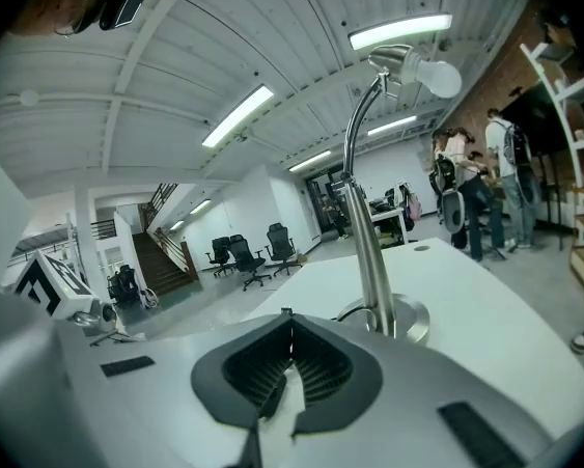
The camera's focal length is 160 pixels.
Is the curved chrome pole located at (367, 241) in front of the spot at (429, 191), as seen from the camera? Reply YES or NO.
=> YES
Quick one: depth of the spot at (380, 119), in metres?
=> approximately 2.88m
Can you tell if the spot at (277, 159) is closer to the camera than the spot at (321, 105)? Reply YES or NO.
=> NO
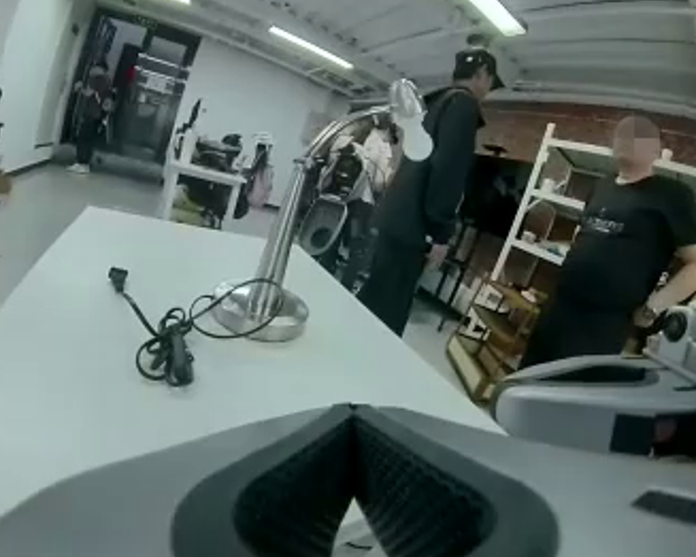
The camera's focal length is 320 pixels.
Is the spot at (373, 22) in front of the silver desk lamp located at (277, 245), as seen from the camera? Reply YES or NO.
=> NO
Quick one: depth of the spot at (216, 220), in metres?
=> approximately 2.84m
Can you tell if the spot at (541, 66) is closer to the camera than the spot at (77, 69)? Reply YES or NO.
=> YES
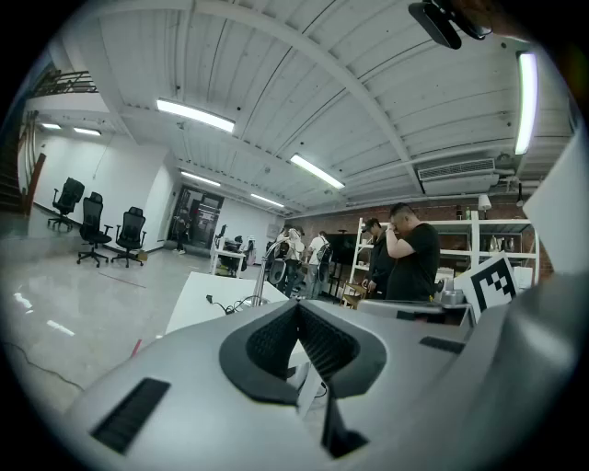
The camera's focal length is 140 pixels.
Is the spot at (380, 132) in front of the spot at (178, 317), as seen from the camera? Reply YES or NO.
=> NO
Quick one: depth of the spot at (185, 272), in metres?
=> approximately 2.54m
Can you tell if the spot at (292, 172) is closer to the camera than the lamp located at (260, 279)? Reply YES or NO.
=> NO
